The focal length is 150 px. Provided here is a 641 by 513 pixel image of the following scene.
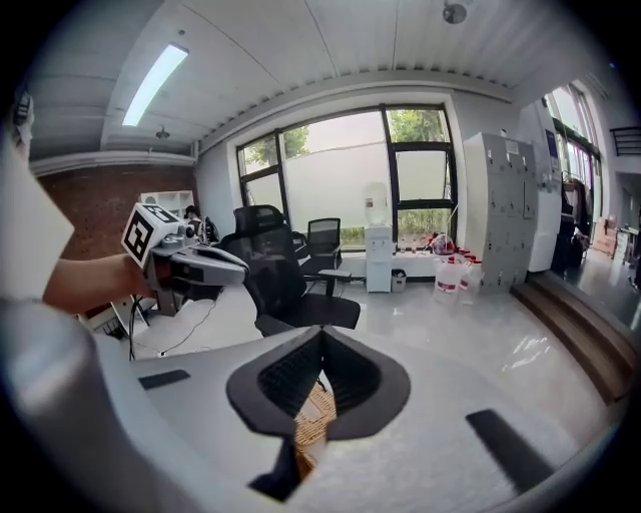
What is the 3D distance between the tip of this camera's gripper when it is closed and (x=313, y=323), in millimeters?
837

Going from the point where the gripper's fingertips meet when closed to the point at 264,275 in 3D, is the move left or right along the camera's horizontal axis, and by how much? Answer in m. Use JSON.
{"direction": "left", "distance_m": 0.348}

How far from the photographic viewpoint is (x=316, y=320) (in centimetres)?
88.1

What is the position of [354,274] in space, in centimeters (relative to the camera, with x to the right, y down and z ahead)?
(45.9, 31.2, 215.6)

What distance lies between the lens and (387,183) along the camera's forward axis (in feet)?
6.561

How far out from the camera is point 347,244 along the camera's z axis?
8.077ft

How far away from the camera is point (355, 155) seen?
2.010m

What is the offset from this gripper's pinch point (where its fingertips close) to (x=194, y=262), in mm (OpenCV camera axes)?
(-157, -41, 54)

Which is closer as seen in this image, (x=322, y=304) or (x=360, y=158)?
(x=322, y=304)

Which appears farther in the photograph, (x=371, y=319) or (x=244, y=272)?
(x=371, y=319)

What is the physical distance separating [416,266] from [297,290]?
5.444ft

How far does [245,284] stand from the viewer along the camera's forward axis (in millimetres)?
779

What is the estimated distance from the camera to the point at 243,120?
1.847 metres

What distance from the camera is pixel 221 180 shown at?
2.418m

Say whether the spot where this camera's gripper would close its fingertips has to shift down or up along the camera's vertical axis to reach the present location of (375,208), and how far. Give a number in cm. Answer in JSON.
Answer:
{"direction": "up", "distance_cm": 54.8}

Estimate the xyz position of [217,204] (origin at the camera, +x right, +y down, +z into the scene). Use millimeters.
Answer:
(-2091, -954, 2597)

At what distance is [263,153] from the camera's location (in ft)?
7.820

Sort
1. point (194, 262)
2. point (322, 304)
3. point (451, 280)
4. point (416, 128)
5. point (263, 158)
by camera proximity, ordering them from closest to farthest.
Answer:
point (194, 262) → point (322, 304) → point (451, 280) → point (416, 128) → point (263, 158)

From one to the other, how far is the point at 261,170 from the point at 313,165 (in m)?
1.004

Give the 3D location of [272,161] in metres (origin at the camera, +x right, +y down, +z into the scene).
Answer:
(-0.879, -1.612, 2.378)

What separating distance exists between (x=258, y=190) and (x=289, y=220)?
887 millimetres

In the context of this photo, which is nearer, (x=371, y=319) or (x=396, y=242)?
(x=371, y=319)

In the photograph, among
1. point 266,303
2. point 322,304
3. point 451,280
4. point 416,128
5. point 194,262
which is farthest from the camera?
point 416,128

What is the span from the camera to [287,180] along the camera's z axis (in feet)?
7.913

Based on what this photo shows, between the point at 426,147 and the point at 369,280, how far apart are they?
2.051 metres

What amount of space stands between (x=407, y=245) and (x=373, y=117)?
198.7 centimetres

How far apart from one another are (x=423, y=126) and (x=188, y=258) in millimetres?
2862
